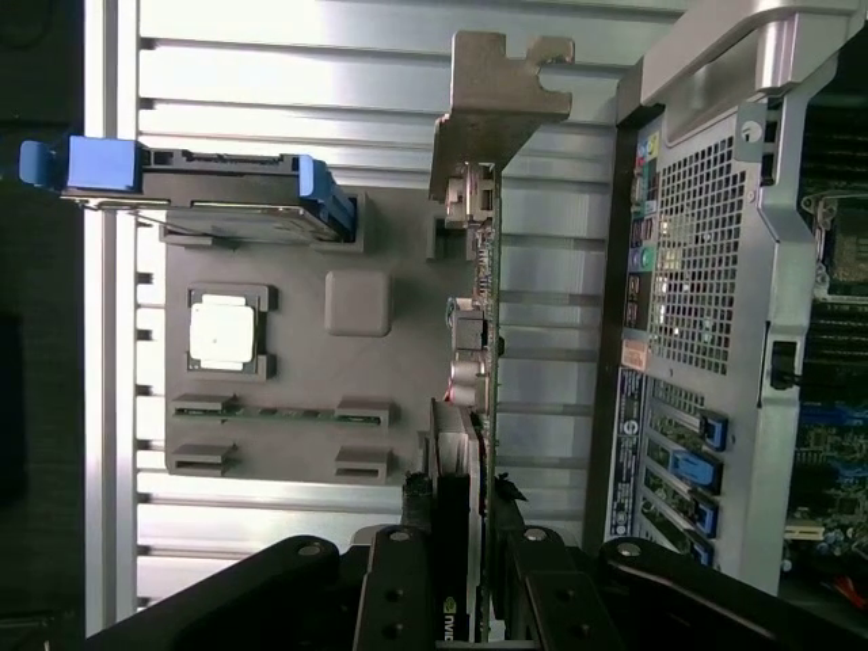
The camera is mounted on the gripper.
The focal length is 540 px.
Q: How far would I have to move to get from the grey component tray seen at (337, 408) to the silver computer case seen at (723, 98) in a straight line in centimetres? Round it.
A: 28
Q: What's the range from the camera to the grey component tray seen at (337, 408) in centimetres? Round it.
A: 35
